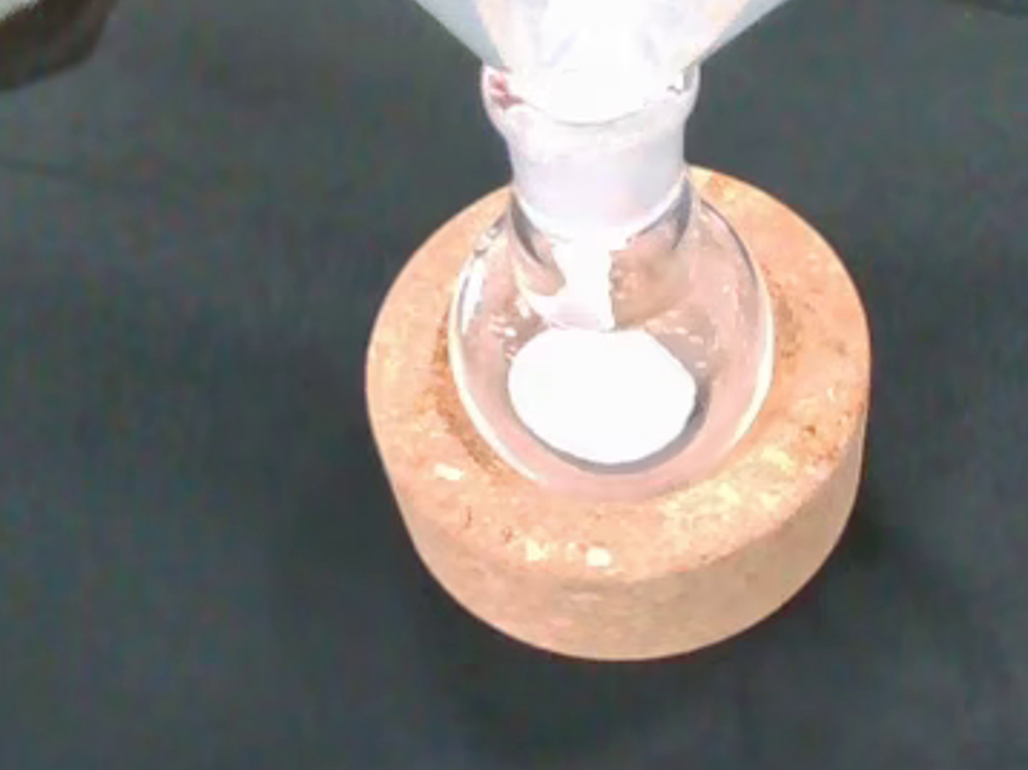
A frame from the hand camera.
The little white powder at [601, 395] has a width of 2.8 cm.
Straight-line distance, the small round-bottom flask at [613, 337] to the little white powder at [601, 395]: 1.0 cm.
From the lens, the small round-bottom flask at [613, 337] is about 25.5 cm away.
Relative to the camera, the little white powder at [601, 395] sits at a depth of 26.2 cm.
